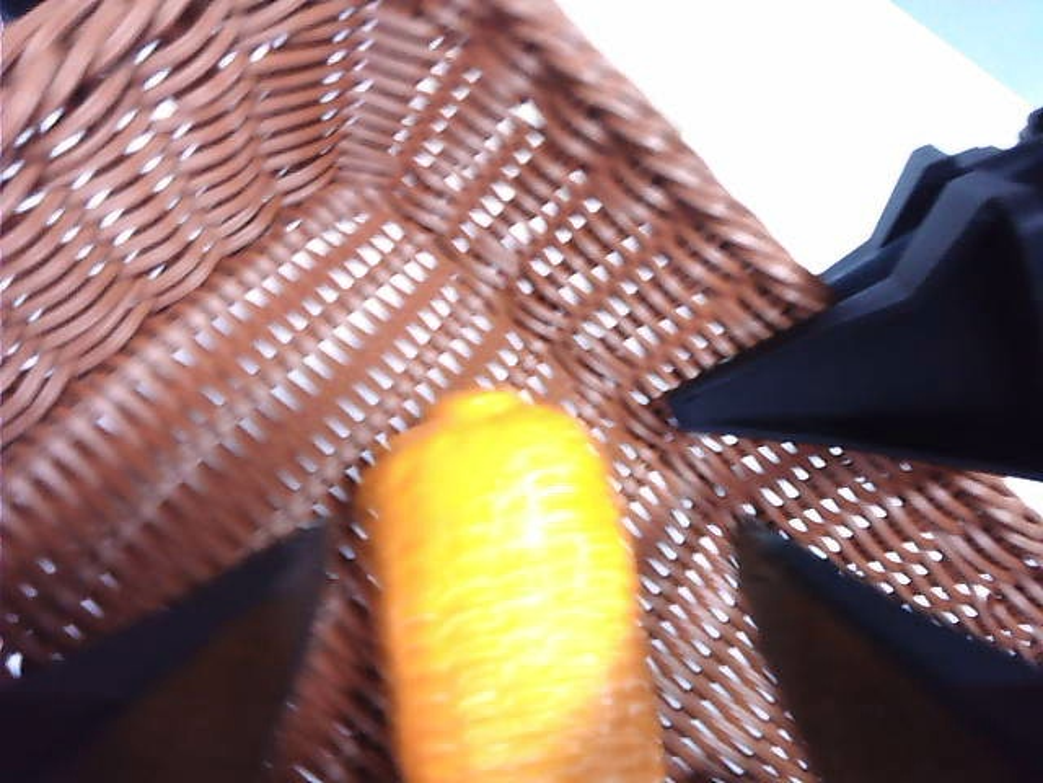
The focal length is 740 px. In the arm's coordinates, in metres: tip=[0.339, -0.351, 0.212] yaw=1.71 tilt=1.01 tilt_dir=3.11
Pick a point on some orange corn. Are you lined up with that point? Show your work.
Orange corn: pixel (507, 620)
Going straight down, the gripper lands at: (490, 610)
Offset right in the picture ~ 0.005 m
Offset up in the picture ~ -0.002 m
Picture right, in the arm's axes = (cos(yaw), sin(yaw)) = (cos(1.71), sin(1.71)) = (-0.139, 0.990)
Picture up, in the arm's axes = (-sin(yaw), cos(yaw)) = (-0.990, -0.139)
Move = offset right * picture right + offset up * picture up = 0.005 * (-0.139, 0.990) + (-0.002) * (-0.990, -0.139) = (0.001, 0.005) m
New position = tip + move = (0.339, -0.351) + (0.001, 0.005) = (0.340, -0.346) m
Length of the move = sqrt(0.001**2 + 0.005**2) = 0.005 m
Lined up (within 0.02 m)? 0.005 < 0.02, so yes
